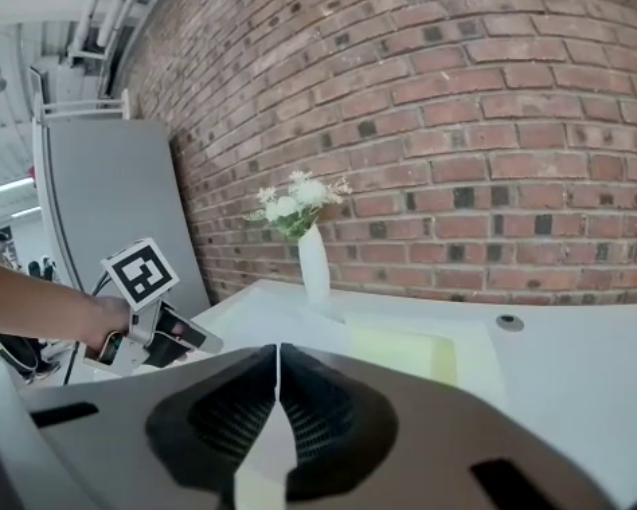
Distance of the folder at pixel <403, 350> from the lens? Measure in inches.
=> 12.7 in
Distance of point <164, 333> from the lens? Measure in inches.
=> 7.6 in
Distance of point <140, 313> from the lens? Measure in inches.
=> 6.3 in
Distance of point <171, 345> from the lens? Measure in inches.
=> 8.0 in
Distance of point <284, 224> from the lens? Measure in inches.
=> 17.6 in
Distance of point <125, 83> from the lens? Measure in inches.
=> 32.1 in
